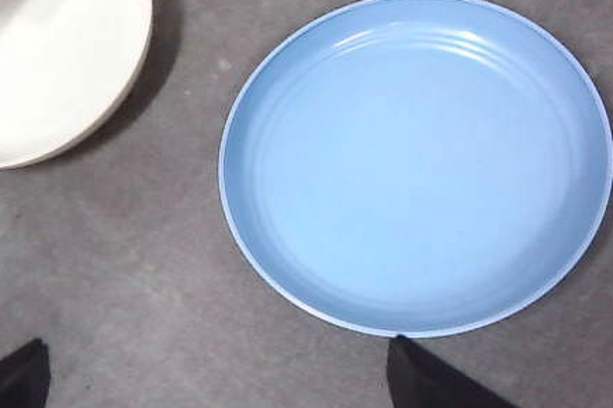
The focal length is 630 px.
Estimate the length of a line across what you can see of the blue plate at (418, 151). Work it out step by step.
Real size ≈ 19.9 cm
Edges: (220, 165), (612, 165)
Apparent size = 612 - 220 = 392 px
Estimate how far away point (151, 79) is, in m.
0.433
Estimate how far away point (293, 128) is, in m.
0.381
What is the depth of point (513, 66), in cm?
35.3
